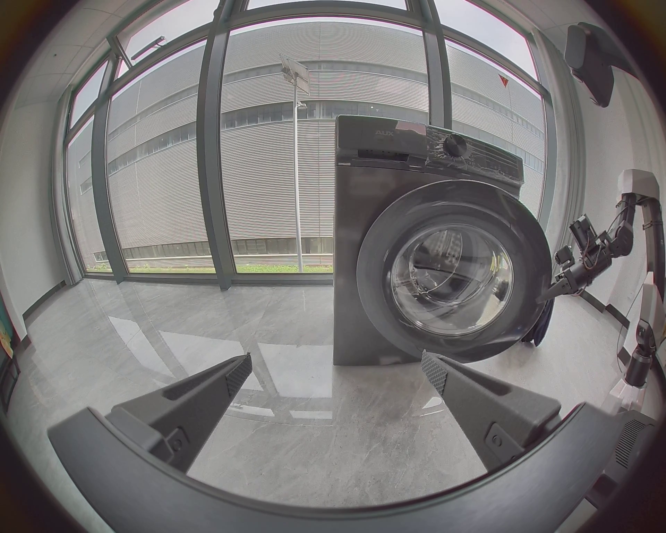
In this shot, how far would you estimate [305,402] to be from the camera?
0.55m

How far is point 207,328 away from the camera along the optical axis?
845 mm

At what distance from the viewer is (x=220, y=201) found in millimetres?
1079

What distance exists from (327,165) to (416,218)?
0.86 metres

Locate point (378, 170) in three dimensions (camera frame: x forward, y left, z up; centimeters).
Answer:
(38.3, -10.7, 22.3)

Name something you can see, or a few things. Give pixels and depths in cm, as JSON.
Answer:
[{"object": "machine", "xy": [389, 243], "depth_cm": 43.2}]

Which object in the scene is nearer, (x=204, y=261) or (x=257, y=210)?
(x=257, y=210)

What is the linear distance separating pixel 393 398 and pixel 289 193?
1.23m

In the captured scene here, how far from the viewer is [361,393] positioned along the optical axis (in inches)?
22.75

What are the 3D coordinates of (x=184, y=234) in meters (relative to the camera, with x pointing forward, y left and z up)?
(1.177, 1.177, 0.255)

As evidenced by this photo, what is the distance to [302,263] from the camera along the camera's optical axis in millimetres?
1328

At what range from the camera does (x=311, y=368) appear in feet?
2.25

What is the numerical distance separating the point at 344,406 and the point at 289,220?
1.09 meters

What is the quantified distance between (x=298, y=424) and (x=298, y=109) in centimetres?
154.6

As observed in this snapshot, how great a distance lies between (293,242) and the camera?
4.138ft

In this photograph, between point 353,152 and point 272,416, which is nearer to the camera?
point 353,152

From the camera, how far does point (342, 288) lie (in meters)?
0.52

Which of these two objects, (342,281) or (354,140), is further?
(342,281)
